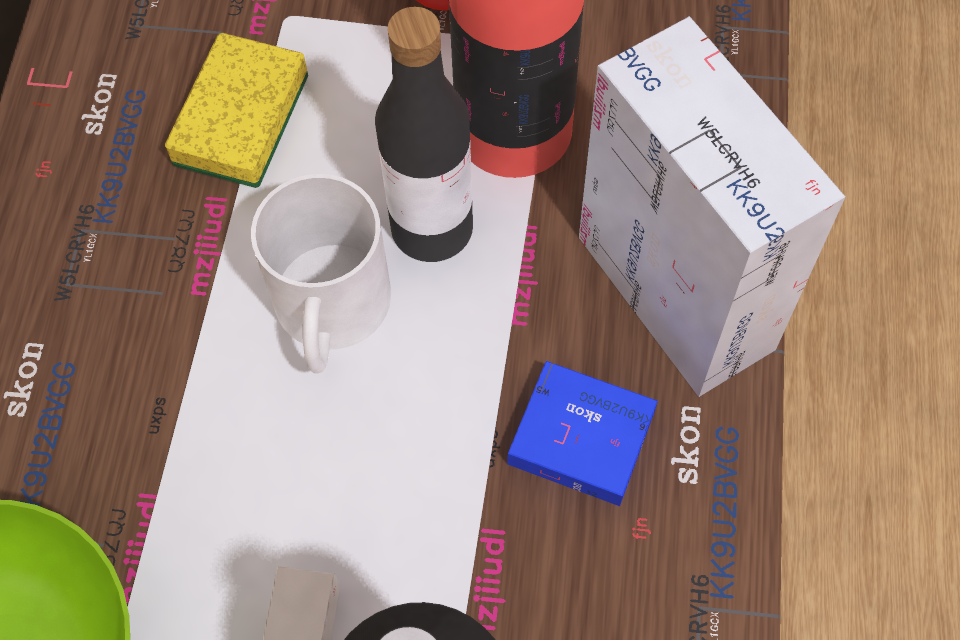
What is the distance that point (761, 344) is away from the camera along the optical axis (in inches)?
35.56

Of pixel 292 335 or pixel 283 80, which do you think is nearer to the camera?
pixel 292 335

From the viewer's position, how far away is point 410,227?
3.041 ft

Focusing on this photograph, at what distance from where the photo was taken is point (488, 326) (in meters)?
0.946

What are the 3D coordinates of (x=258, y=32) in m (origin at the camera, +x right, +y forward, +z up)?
(-0.174, 1.060, 0.226)

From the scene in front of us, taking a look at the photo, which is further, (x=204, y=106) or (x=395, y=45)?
(x=204, y=106)

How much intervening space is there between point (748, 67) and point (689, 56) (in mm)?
268

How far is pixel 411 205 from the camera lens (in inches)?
35.35

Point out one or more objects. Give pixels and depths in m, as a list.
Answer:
- sponge (237, 110): 0.992 m

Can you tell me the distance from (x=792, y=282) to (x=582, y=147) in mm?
242

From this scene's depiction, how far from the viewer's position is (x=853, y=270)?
1.703m

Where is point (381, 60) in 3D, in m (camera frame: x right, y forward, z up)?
(-0.076, 1.044, 0.201)

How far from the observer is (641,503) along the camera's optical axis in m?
0.892

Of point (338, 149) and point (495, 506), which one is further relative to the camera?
point (338, 149)

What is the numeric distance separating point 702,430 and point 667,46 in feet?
0.879

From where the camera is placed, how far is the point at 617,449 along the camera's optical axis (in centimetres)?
88.4

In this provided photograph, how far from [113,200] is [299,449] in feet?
0.808

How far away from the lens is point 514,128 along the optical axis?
93.8 centimetres
